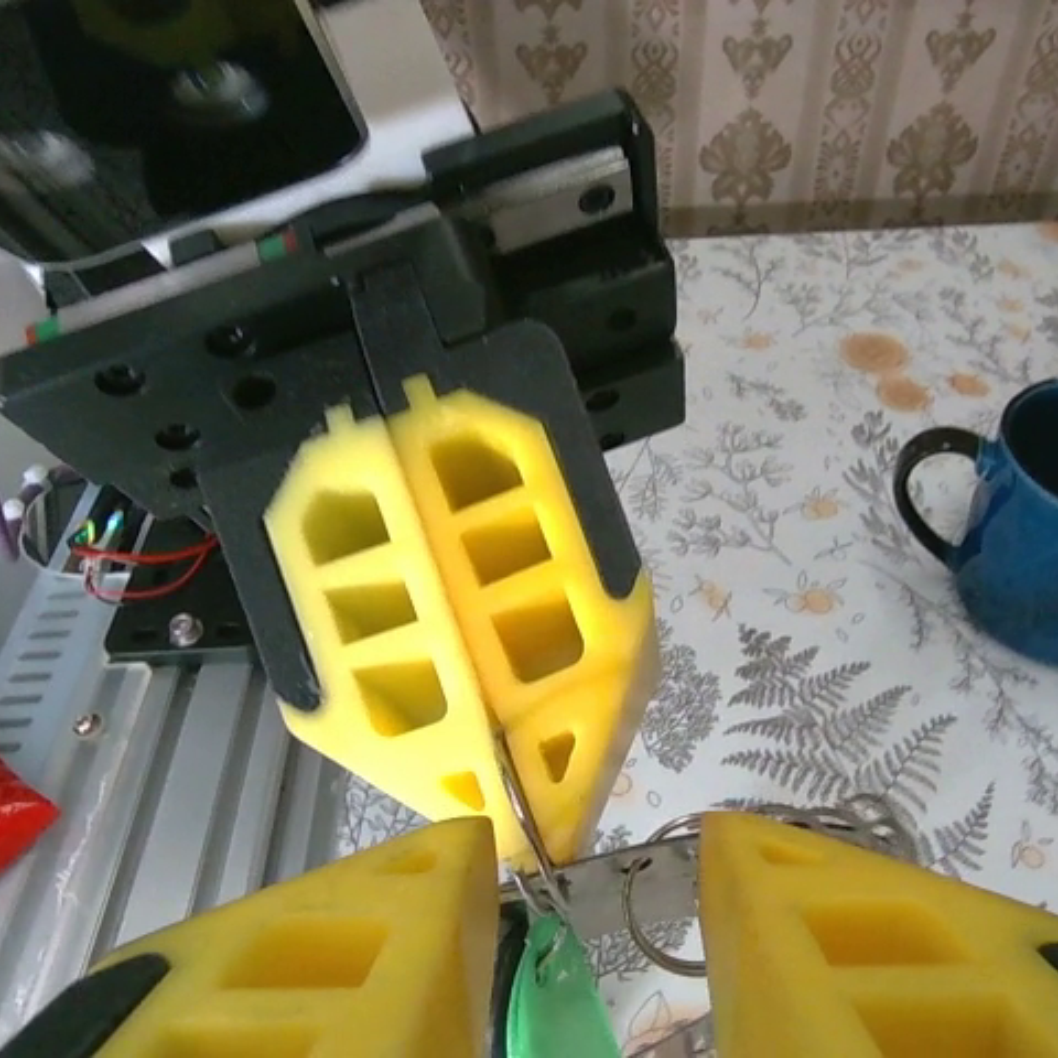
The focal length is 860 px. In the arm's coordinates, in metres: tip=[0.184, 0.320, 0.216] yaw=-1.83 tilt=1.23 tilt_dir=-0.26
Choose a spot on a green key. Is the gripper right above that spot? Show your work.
Green key: at (543, 999)
Going straight down, the gripper lands at: (598, 943)
Gap right in the image ≈ -0.008 m
Gap up in the image ≈ -0.005 m
Image right, in the arm's axes = (cos(yaw), sin(yaw)) = (cos(-1.83), sin(-1.83)) = (-0.256, -0.967)
Image up, in the arm's axes = (-sin(yaw), cos(yaw)) = (0.967, -0.256)
Move = gap right × image right + gap up × image up = -0.008 × (-0.256, -0.967) + (-0.005) × (0.967, -0.256) = (-0.003, 0.009) m
Goal = tip + move = (0.184, 0.320) + (-0.003, 0.009) = (0.181, 0.329) m
Distance to move = √((-0.003)² + 0.009²) = 0.009 m
Lined up (within 0.02 m)? 0.009 < 0.02, so yes
